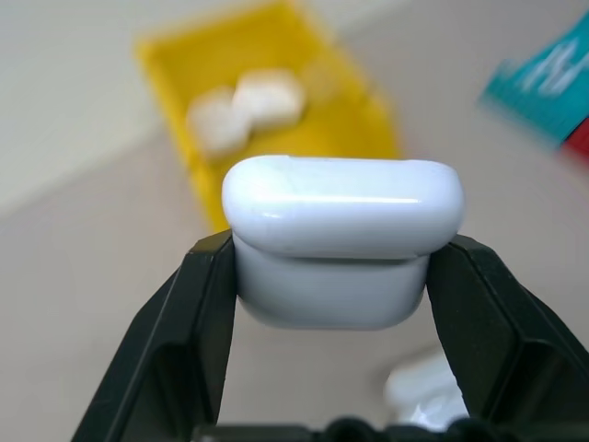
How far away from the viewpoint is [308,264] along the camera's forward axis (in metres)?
0.083

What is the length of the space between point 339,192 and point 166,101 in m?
0.164

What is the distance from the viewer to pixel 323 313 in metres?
0.088

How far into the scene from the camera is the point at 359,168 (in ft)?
0.256

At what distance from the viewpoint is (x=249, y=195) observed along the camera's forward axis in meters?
0.074

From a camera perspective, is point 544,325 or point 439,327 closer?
point 544,325

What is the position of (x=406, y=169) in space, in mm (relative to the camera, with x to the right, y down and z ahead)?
(24, -12, 78)

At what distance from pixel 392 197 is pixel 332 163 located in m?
0.015

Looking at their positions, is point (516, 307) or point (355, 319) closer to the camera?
point (516, 307)

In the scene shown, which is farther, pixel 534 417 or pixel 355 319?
pixel 355 319

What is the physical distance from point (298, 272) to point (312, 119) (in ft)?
0.672

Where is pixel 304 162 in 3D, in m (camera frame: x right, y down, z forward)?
(0.002, -0.013, 0.079)

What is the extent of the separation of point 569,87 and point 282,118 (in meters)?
0.226

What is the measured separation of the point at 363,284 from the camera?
0.084 metres

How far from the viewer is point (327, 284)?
0.277 feet

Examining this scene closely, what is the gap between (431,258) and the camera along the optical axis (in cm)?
9.0

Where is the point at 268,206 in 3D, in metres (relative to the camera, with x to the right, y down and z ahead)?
(-0.005, -0.004, 0.073)

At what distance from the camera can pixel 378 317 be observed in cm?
8.8

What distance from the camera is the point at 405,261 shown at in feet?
0.273

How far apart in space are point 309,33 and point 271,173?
18.6 cm

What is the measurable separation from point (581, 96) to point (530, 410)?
0.991ft
